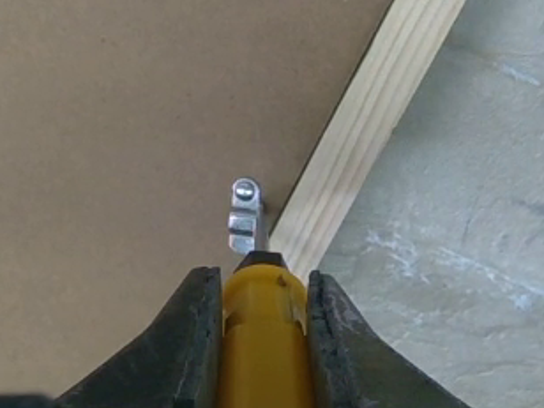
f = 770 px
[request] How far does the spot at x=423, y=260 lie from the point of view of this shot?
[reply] 9 in
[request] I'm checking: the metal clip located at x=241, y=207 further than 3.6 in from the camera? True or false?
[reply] True
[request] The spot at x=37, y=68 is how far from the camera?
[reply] 9 in
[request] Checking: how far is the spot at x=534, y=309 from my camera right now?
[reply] 9 in
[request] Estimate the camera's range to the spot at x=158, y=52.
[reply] 8 in
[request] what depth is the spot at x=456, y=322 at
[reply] 9 in
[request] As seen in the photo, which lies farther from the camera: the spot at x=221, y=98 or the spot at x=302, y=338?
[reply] The spot at x=221, y=98
